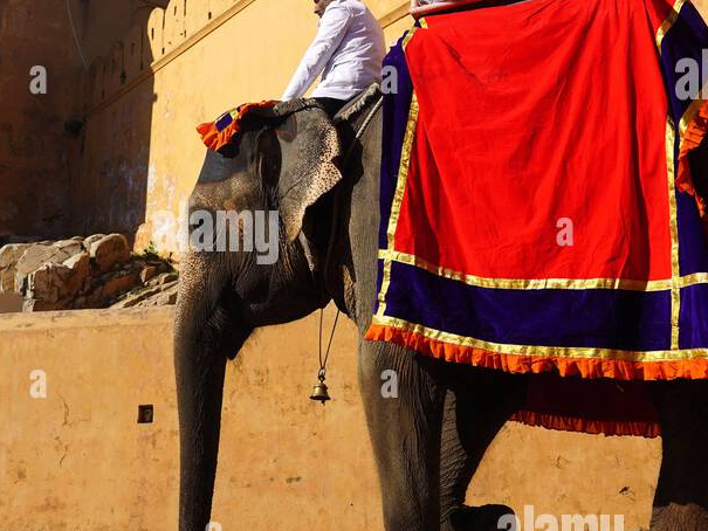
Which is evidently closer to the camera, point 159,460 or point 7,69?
point 159,460

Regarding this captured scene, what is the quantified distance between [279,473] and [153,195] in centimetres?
1149

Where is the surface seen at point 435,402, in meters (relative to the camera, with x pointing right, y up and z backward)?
(0.27, -0.47, -3.61)

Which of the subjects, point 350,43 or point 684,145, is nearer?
point 684,145

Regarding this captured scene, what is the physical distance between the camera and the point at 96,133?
20.1 meters

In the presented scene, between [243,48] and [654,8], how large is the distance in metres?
12.3

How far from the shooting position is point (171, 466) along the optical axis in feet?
22.7

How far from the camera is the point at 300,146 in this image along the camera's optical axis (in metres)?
4.12

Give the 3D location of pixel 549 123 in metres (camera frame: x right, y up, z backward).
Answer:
(0.68, 0.50, -3.78)

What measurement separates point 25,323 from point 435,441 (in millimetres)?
4807

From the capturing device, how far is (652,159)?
359 cm

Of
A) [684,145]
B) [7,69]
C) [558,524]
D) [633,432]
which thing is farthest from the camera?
[7,69]

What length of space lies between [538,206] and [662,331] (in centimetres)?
60

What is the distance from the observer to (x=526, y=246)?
3.71 meters

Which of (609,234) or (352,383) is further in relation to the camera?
(352,383)

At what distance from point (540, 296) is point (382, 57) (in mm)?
1703

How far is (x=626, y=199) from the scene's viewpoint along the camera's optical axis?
3.59m

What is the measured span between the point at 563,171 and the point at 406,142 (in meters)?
0.56

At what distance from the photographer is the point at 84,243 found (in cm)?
1547

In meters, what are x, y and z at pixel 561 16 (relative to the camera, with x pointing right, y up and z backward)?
(0.74, 0.91, -3.93)

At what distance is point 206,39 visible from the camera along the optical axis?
54.8ft

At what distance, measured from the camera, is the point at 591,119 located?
3710mm

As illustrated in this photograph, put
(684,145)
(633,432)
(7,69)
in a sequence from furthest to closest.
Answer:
(7,69) > (633,432) > (684,145)
